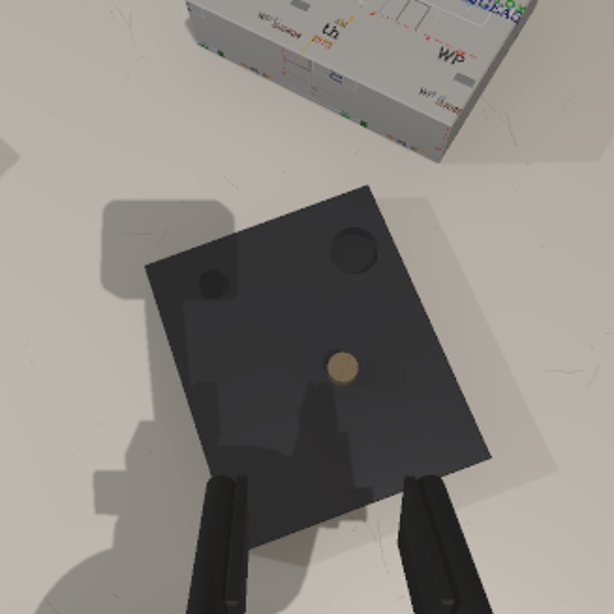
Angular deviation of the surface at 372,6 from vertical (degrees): 90
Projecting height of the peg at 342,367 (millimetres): 8
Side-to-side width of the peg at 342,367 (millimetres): 11
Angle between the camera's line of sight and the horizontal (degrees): 73
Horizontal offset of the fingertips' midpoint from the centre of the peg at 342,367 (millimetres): 50
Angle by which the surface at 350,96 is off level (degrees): 90
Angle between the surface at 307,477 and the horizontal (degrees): 0
